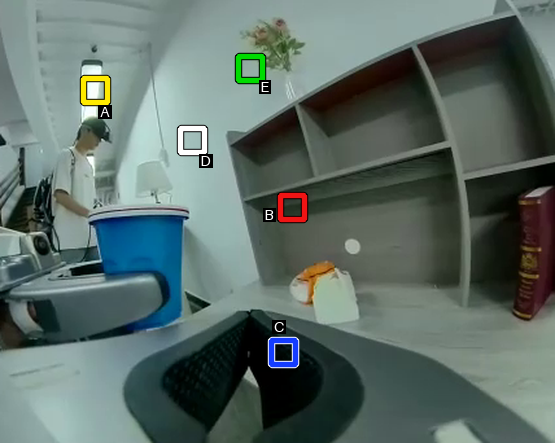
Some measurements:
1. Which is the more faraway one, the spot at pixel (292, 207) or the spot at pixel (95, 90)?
The spot at pixel (95, 90)
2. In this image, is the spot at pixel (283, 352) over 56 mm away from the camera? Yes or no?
Yes
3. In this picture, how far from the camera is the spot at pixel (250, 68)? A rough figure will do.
Roughly 708 mm
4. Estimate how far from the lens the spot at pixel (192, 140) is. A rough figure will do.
Roughly 1113 mm
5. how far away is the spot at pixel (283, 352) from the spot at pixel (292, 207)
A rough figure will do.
Roughly 654 mm
